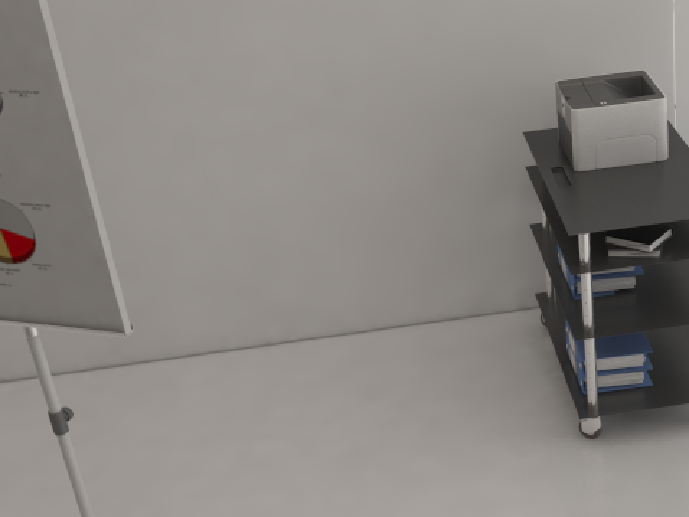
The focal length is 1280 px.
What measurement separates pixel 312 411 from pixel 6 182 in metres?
1.89

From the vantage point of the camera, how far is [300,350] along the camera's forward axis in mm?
5448

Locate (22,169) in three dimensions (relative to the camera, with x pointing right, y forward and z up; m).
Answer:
(-0.82, 3.42, 0.23)

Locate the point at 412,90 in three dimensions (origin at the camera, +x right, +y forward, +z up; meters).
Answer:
(0.27, 5.06, 0.66)

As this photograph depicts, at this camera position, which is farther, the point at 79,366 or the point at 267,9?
the point at 79,366

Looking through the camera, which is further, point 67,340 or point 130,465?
point 67,340

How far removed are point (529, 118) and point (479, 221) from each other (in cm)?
48

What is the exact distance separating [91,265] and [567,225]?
1586 millimetres

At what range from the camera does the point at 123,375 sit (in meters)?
5.47

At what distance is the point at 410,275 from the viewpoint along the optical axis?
541 centimetres

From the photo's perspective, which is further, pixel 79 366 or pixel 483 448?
pixel 79 366

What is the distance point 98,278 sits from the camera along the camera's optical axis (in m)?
3.49

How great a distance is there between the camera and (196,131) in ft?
16.8

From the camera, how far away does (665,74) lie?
5062 millimetres

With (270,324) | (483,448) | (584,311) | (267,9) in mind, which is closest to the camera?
(584,311)

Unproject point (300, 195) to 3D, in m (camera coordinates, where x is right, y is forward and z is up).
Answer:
(-0.17, 5.24, 0.25)

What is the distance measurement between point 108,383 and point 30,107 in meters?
2.30

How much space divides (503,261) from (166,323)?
1.44 metres

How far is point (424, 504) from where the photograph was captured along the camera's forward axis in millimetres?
4351

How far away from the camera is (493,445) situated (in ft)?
15.1

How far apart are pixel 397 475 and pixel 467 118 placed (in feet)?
4.89

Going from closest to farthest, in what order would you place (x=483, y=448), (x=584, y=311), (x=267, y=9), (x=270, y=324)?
(x=584, y=311) < (x=483, y=448) < (x=267, y=9) < (x=270, y=324)

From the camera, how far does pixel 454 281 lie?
5.43 m
